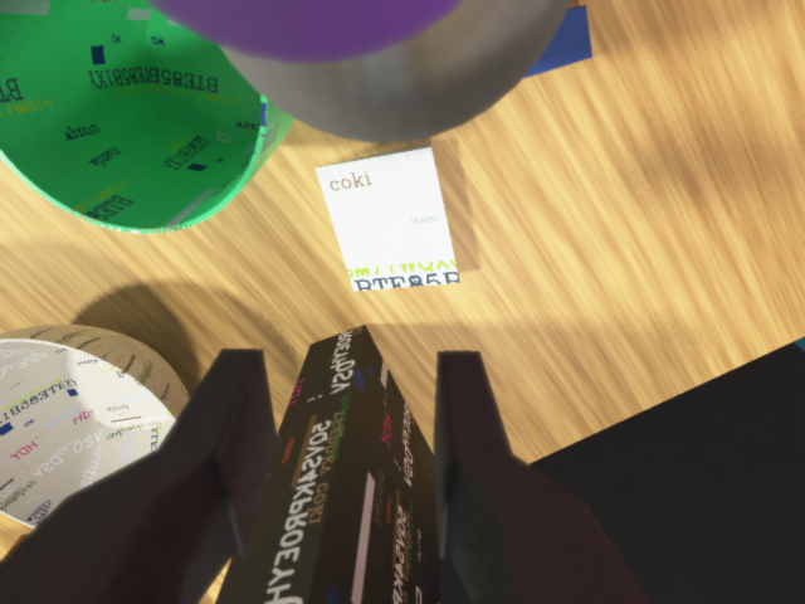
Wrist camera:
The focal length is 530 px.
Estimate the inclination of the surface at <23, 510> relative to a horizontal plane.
Around 83 deg.
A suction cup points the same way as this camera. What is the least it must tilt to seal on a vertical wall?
Around 63 deg.
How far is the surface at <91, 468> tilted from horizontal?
Around 56 deg.
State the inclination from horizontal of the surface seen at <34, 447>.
Around 58 deg.
